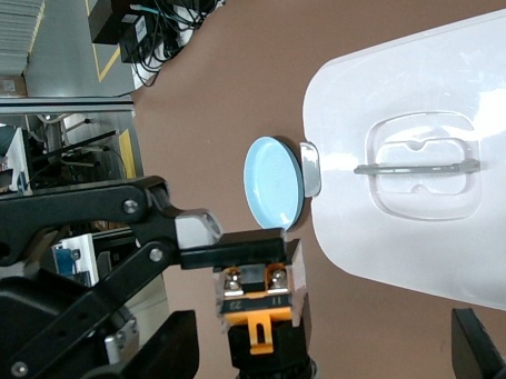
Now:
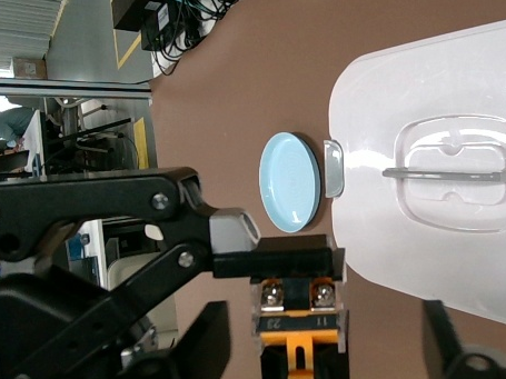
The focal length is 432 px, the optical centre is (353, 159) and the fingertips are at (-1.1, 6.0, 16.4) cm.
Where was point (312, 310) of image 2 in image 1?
[268, 292]
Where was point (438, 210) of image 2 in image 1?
[408, 202]
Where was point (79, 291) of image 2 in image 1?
[65, 289]
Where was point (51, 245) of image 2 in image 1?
[38, 250]
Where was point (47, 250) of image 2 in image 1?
[34, 255]
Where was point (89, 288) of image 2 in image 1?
[74, 286]
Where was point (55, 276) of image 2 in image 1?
[43, 277]
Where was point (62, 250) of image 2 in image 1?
[49, 256]
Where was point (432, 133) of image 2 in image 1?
[398, 131]
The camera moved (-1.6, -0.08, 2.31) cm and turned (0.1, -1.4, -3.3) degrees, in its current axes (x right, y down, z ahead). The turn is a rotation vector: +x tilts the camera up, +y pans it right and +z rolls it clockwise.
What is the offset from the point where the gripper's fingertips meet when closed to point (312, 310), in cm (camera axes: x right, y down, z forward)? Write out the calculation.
In image 1: (268, 292)
Lens distortion: small
Without the rotation = (268, 292) rotated by (-0.1, 1.4, 3.3) degrees = (271, 287)
Shift in x = 271 − 312 = -41 px
Pixels from centre = 271 − 353 = -82 px
Depth = (focal length × move right − pixels from centre × move ahead) / shift = (432 × (-1.6) − (-82) × 2.31) / (-41) = (-691.2 − (-189.42)) / (-41) = -501.78 / (-41) = 12.2 cm
Right of the camera = (x − centre x) × depth / focal length = (312 − 353) × 12.2 / 432 = -1.2 cm
Down from the camera = (y − centre y) × depth / focal length = (310 − 159) × 12.2 / 432 = 4.3 cm
From the fingertips = (right, down, depth) − fingertips = (-1.2, 4.3, 12.2) − (-1.1, 6.0, 16.4) = (-0.1, -1.7, -4.2) cm
Between the fingers? no
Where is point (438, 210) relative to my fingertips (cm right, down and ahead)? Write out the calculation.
In image 1: (408, 202)
Lens distortion: small
Without the rotation = (408, 202) rotated by (-0.1, 1.4, 3.3) degrees = (416, 206)
Shift in x = 416 − 438 = -22 px
Pixels from centre = 416 − 353 = 63 px
Depth = (focal length × move right − pixels from centre × move ahead) / shift = (432 × (-1.6) − 63 × 2.31) / (-22) = (-691.2 − 145.53) / (-22) = -836.73 / (-22) = 38.0 cm
Right of the camera = (x − centre x) × depth / focal length = (438 − 353) × 38.0 / 432 = 7.5 cm
Down from the camera = (y − centre y) × depth / focal length = (210 − 159) × 38.0 / 432 = 4.5 cm
From the fingertips = (right, down, depth) − fingertips = (7.5, 4.5, 38.0) − (-1.1, 6.0, 16.4) = (8.6, -1.5, 21.6) cm
Between the fingers? no
